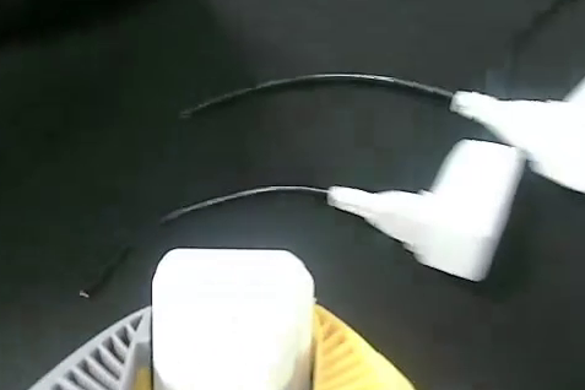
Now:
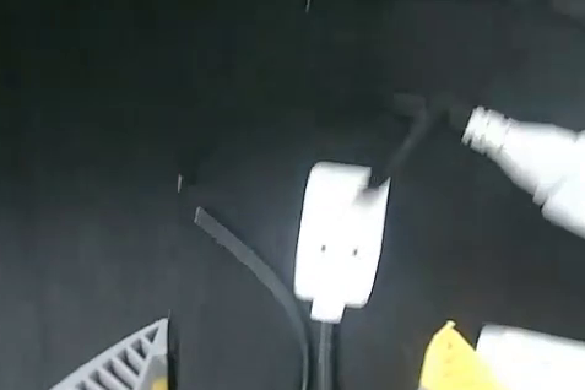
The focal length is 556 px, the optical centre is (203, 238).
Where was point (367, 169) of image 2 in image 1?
[253, 251]
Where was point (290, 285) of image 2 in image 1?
hidden
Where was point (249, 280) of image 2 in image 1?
hidden
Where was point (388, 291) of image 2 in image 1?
hidden
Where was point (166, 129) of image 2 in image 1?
[68, 244]
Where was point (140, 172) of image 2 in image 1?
[47, 286]
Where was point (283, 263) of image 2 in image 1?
hidden
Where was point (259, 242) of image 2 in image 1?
hidden
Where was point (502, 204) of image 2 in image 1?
[384, 262]
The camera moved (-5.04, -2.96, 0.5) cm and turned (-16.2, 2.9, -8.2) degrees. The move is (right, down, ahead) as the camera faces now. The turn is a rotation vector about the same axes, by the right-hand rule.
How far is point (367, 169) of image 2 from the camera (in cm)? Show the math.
Match in image 1: (253, 251)
Lens distortion: small
Without the rotation = (253, 251) rotated by (16.2, -2.9, 8.2) degrees = (235, 97)
Parallax in x = 235 - 367 = -132 px
Pixels from centre = 235 - 203 = 32 px
Depth = (focal length * move right - pixels from centre * move ahead) / parallax = (556 * (-5.04) - 32 * 0.5) / (-132) = (-2802.24 - 16) / (-132) = -2818.24 / (-132) = 21.4 cm
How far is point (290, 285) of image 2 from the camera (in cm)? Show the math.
Match in image 1: hidden, so can't triangulate
Depth ~ 21.6 cm
